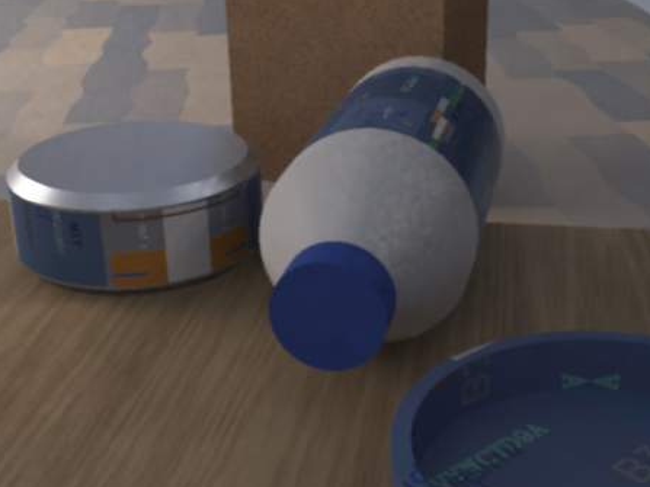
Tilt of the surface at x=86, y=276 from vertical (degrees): 0 deg
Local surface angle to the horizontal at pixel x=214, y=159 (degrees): 0 deg
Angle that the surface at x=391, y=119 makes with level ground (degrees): 6 deg
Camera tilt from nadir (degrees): 67 deg
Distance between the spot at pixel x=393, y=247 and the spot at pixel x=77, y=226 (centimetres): 11.2 cm
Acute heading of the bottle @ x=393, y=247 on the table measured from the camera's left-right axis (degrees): 76 deg
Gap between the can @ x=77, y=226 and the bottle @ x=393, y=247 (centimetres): 1.8 cm
